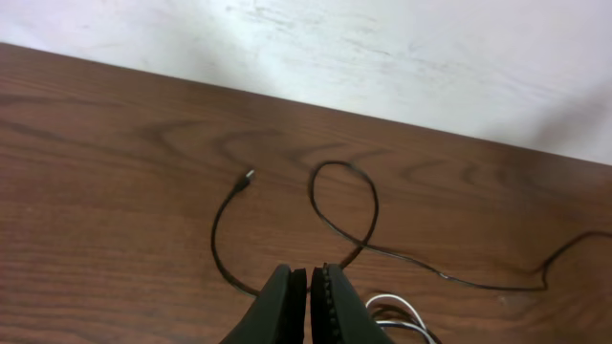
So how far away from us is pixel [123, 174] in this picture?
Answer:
about 385 mm
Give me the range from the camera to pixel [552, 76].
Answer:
about 471 mm
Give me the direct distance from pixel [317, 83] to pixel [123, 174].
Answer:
about 298 mm
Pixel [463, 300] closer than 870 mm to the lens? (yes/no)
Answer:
yes
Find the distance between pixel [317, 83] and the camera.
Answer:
about 482 mm
